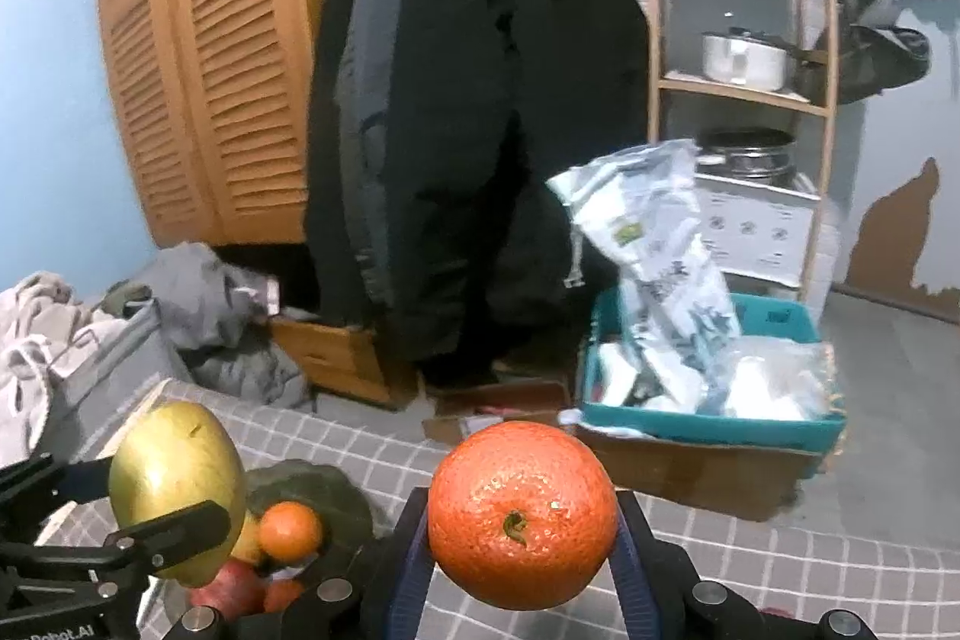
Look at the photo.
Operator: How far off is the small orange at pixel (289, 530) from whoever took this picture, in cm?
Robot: Somewhere near 38.1 centimetres.
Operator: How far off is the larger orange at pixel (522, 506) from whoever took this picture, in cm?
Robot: Somewhere near 8.9 centimetres.
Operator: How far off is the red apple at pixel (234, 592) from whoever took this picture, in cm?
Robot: Somewhere near 32.0 centimetres.
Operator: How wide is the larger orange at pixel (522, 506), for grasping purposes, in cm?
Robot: I'd estimate 4.0 centimetres.
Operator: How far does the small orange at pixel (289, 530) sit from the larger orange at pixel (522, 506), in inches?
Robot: I'd say 14.9 inches.
